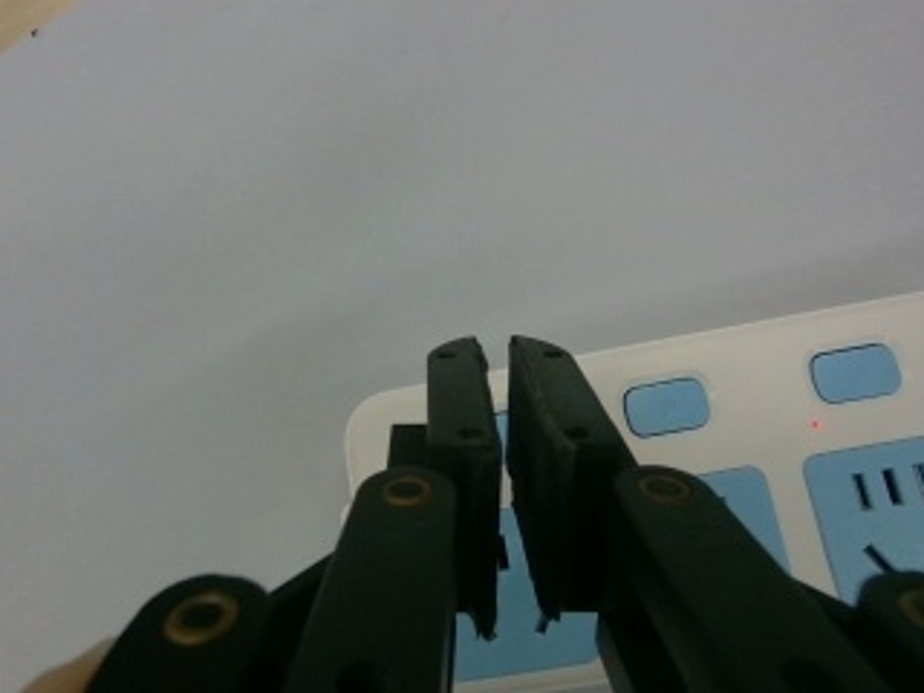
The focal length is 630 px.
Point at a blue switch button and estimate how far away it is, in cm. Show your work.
Location: (856, 373)
Opposite edges: (813, 380), (895, 367)
Size in pixels = sqrt((895 - 813)^2 + (380 - 367)^2) = 83 px
True size: about 1.8 cm
Distance = focal length * true size / size in pixels = 630 * 1.8 / 83 = 13.7 cm
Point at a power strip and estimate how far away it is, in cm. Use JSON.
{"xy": [859, 417], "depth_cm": 13.5}
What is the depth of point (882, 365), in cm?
13.7
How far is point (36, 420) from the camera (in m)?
0.188
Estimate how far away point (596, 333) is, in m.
0.176
